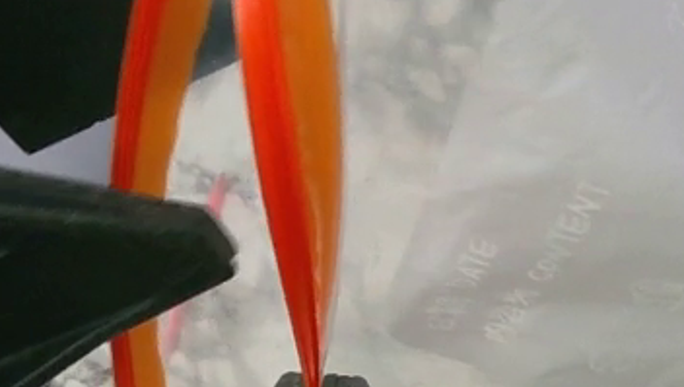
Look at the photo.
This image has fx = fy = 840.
* **deeper object, point (222, 35) vs point (387, 90):** Point (387, 90).
* **point (506, 358) or point (34, 292) in front:** Point (34, 292).
* **more distant of point (513, 189) / point (214, 96):** Point (214, 96).
* **point (399, 356) depth estimate:** 42.6 centimetres.
